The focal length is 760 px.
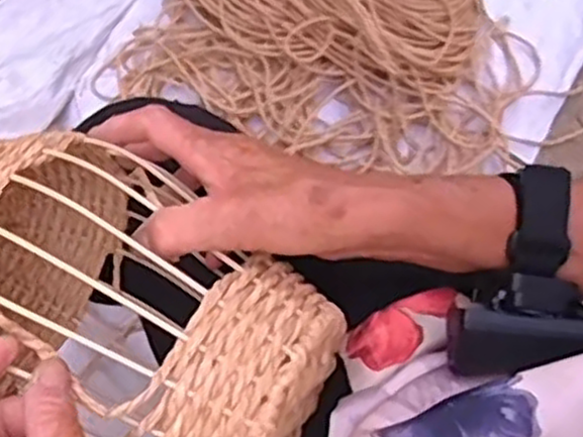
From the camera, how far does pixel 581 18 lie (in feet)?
3.505

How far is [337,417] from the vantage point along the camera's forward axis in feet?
1.258

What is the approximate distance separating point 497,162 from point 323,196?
66.1 centimetres

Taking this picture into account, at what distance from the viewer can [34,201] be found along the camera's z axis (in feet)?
1.568

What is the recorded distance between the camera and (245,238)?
355 mm

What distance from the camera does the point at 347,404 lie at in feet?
1.270

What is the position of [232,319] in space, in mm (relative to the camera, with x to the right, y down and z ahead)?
(-27, 45, 340)

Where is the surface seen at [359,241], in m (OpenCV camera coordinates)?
(0.031, 0.011, 0.364)

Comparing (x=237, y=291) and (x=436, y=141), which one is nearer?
(x=237, y=291)

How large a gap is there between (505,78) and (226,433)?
0.826 metres

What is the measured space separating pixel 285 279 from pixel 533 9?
0.851 metres

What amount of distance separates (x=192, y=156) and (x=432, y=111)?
0.641m

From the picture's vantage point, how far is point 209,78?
977 millimetres

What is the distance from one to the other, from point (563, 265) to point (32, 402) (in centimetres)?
24.9

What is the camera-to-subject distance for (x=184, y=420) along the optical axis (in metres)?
0.327

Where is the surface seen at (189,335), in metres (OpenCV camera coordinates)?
(-0.046, 0.052, 0.334)

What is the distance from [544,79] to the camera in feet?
3.439

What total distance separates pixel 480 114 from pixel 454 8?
14.5cm

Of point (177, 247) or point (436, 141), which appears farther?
point (436, 141)

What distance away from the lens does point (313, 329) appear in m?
0.353
